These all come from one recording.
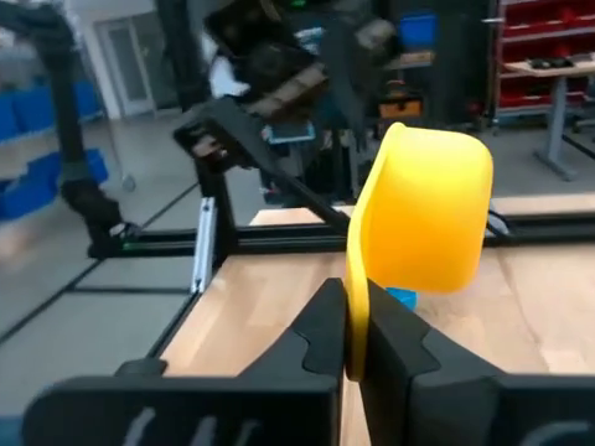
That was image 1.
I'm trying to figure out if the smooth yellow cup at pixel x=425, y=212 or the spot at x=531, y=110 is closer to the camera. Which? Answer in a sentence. Of the smooth yellow cup at pixel x=425, y=212 and the spot at x=531, y=110, the camera is closer to the smooth yellow cup at pixel x=425, y=212.
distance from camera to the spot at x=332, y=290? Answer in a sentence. Seen from the camera, the spot at x=332, y=290 lies at a depth of 0.10 metres.
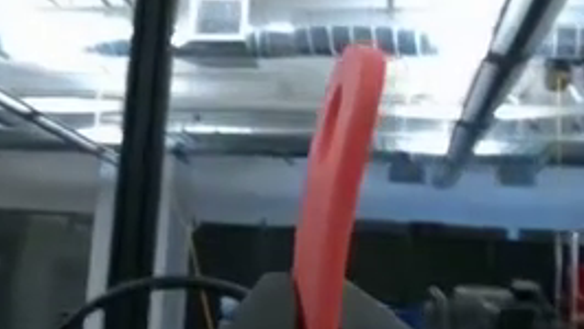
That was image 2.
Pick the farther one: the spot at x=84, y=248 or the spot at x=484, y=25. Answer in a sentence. Depth comparison of the spot at x=84, y=248 and the spot at x=484, y=25: the farther is the spot at x=84, y=248.
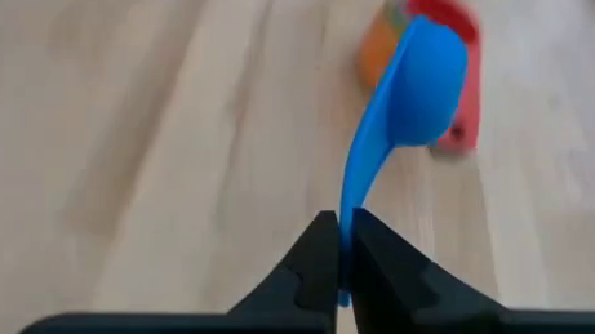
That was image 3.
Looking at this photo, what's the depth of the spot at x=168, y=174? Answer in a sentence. The estimated depth of the spot at x=168, y=174 from the camera is 0.23 metres.
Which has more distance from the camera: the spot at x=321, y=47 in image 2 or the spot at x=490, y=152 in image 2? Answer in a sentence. For the spot at x=490, y=152 in image 2 versus the spot at x=321, y=47 in image 2, the deeper object is the spot at x=490, y=152 in image 2.
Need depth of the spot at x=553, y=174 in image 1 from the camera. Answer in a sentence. The distance from the camera to the spot at x=553, y=174 in image 1 is 2.78 metres.
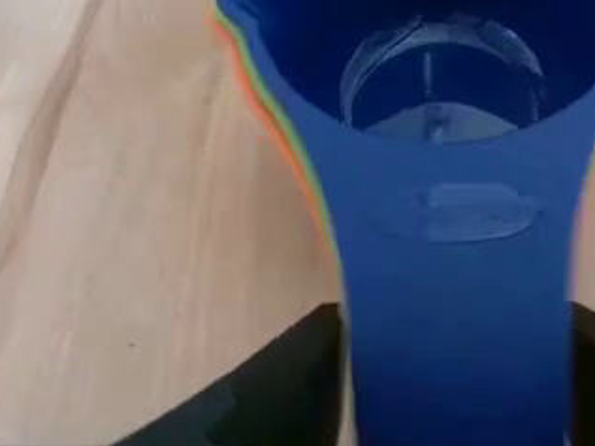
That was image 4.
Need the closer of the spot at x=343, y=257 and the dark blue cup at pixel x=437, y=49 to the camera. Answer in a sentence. In the depth comparison of the spot at x=343, y=257 and the dark blue cup at pixel x=437, y=49, the closer one is the spot at x=343, y=257.
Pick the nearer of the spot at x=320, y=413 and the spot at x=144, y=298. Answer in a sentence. Between the spot at x=320, y=413 and the spot at x=144, y=298, the one that comes first in depth is the spot at x=320, y=413.
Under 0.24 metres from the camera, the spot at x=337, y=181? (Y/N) Y
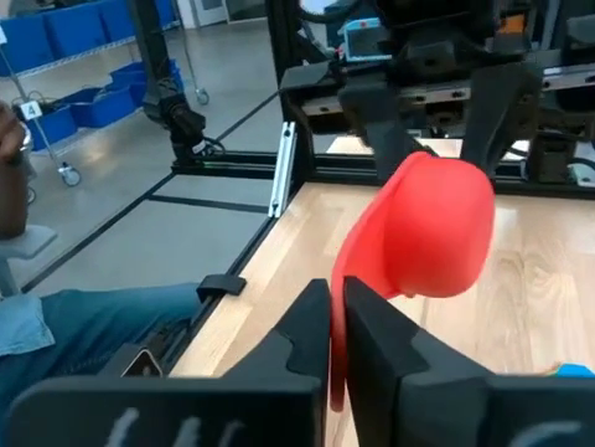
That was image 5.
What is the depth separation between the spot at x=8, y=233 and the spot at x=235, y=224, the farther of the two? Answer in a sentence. Taking the spot at x=8, y=233 as the reference, the spot at x=235, y=224 is farther away by 1.37 metres.
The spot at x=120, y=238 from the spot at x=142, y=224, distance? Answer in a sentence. The 3D distance between the spot at x=120, y=238 and the spot at x=142, y=224 comes to 0.15 metres.
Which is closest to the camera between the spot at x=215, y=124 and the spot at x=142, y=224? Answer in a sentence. Weighing the spot at x=215, y=124 against the spot at x=142, y=224 for camera distance, the nearer is the spot at x=142, y=224.
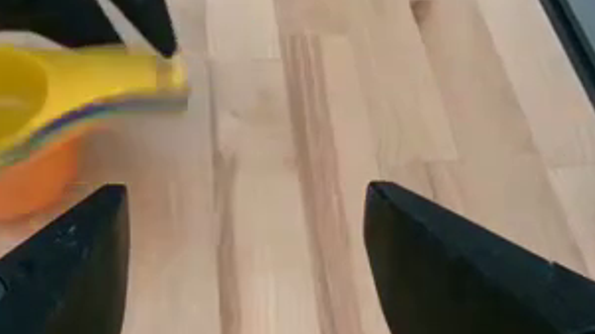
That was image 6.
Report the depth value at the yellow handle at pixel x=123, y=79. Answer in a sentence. From the viewpoint of this photo, the yellow handle at pixel x=123, y=79 is 0.31 metres away.
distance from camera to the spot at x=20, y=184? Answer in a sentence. The depth of the spot at x=20, y=184 is 0.30 metres.
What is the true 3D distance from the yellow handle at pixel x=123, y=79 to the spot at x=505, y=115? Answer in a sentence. The distance separating the yellow handle at pixel x=123, y=79 and the spot at x=505, y=115 is roughly 0.23 metres.
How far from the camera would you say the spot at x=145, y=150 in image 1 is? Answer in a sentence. The distance from the camera to the spot at x=145, y=150 in image 1 comes out to 5.17 metres.
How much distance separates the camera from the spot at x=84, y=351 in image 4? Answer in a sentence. The depth at the spot at x=84, y=351 in image 4 is 0.16 metres.
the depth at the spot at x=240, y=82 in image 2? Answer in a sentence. From the look of it, the spot at x=240, y=82 in image 2 is 4.78 metres from the camera.
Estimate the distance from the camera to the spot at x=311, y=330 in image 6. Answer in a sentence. Seen from the camera, the spot at x=311, y=330 in image 6 lies at a depth of 0.32 metres.
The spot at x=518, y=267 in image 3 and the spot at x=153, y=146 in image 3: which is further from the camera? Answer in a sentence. As for the spot at x=518, y=267 in image 3 and the spot at x=153, y=146 in image 3, the farther away is the spot at x=518, y=267 in image 3.
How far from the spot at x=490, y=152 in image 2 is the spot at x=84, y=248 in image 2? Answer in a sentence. The distance of the spot at x=84, y=248 in image 2 from the spot at x=490, y=152 in image 2 is about 2.93 metres.
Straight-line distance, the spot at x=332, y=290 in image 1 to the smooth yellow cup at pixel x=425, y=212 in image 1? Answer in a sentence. The distance of the spot at x=332, y=290 in image 1 from the smooth yellow cup at pixel x=425, y=212 in image 1 is about 0.06 metres.
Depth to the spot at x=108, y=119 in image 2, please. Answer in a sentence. The distance from the camera to the spot at x=108, y=119 in image 2 is 5.07 metres.
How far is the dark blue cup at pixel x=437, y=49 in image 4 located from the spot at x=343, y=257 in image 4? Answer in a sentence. Taking depth into account, the dark blue cup at pixel x=437, y=49 in image 4 and the spot at x=343, y=257 in image 4 are 0.08 metres apart.
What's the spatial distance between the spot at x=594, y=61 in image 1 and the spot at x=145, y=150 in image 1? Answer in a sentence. The distance separating the spot at x=594, y=61 in image 1 and the spot at x=145, y=150 in image 1 is roughly 4.67 metres.
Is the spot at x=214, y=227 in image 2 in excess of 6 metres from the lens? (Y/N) N
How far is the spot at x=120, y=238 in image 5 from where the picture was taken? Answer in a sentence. The spot at x=120, y=238 in image 5 lies at roughly 2.23 metres from the camera.
